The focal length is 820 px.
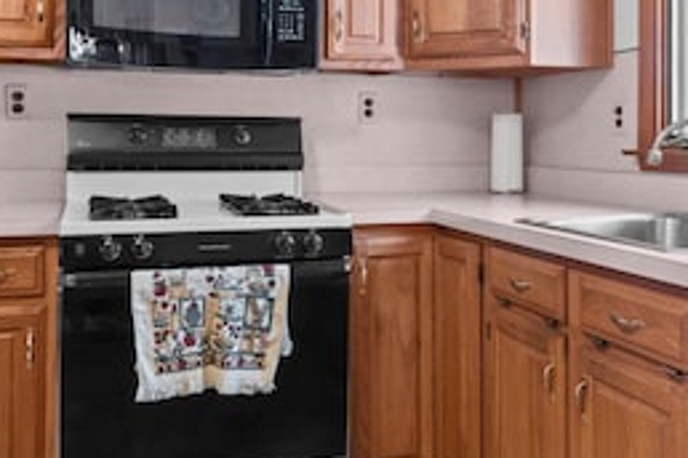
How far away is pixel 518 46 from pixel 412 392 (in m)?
1.18

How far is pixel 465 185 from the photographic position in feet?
10.6

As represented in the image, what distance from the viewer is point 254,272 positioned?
7.47 ft

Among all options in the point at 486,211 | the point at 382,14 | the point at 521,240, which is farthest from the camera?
the point at 382,14

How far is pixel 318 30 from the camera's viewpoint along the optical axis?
2744mm

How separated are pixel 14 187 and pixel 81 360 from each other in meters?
0.87

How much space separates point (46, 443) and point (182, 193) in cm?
90

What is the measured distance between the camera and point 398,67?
9.53 ft

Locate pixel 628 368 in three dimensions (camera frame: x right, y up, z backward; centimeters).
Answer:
(58, -28, -170)

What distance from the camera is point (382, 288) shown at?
2.51 meters

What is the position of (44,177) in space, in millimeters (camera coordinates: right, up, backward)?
(-1022, 187, -2814)

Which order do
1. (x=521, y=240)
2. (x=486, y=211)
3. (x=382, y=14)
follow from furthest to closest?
(x=382, y=14), (x=486, y=211), (x=521, y=240)

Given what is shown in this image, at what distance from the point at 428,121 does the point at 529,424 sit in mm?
1431

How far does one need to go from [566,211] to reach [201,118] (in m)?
1.27

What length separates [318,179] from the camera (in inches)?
122

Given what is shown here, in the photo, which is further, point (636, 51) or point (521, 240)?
point (636, 51)

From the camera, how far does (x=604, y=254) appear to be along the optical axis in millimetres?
1715

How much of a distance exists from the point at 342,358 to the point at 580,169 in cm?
113

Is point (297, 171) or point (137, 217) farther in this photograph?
point (297, 171)

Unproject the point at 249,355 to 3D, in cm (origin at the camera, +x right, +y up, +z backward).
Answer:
(-26, -34, -229)

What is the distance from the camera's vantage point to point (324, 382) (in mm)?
2388

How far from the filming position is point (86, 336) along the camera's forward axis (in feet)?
7.19
